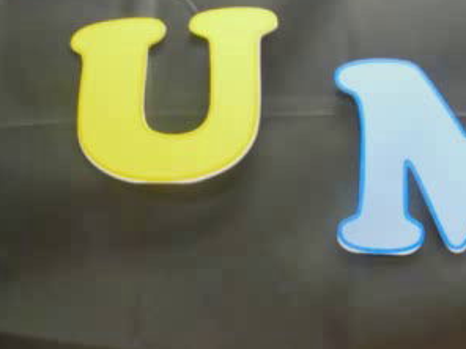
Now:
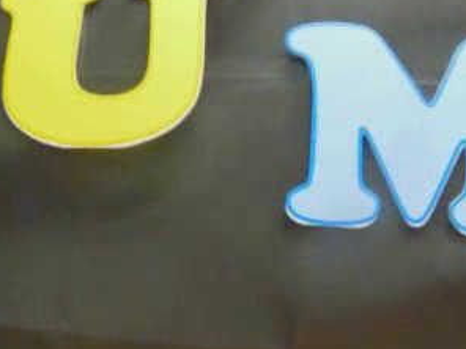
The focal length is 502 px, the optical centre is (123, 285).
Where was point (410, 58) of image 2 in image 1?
[449, 92]
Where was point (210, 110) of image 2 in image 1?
[267, 146]
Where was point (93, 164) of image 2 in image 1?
[162, 196]
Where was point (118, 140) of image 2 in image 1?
[185, 176]
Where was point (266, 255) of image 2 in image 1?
[320, 280]
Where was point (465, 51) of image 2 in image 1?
out of view
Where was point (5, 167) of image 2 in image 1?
[80, 196]
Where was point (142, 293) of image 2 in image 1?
[208, 314]
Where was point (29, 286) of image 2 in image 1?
[105, 308]
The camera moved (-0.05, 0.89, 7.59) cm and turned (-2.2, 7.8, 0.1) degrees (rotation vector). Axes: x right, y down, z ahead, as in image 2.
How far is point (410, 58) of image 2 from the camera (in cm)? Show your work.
Same point in image 1: (449, 92)
Lens distortion: too large to triangulate
Depth: about 58.7 cm
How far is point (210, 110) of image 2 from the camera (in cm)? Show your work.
Same point in image 1: (267, 146)
Lens distortion: too large to triangulate
Depth: about 66.8 cm
